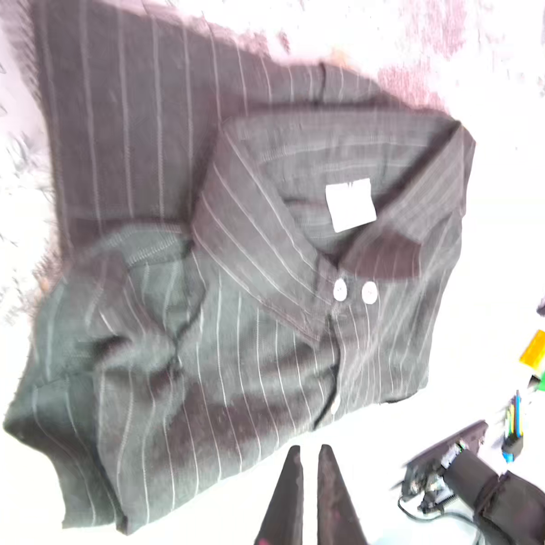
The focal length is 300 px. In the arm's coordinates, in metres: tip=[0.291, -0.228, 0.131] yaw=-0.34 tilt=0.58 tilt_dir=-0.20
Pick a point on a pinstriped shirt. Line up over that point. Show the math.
Pinstriped shirt: pixel (202, 347)
Going straight down, the gripper lands at: (217, 323)
Offset right in the image: about -0.010 m
Offset up in the image: about -0.011 m
Image right, in the arm's axes = (cos(yaw), sin(yaw)) = (cos(-0.34), sin(-0.34)) = (0.943, -0.333)
Image up, in the arm's axes = (-sin(yaw), cos(yaw)) = (0.333, 0.943)
Move = offset right * image right + offset up * image up = -0.010 * (0.943, -0.333) + (-0.011) * (0.333, 0.943) = (-0.013, -0.007) m
New position = tip + move = (0.291, -0.228) + (-0.013, -0.007) = (0.278, -0.235) m
Distance to move = sqrt((-0.013)^2 + (-0.007)^2) = 0.015 m
Lined up to begin with (within 0.02 m)? 0.015 < 0.02, so yes
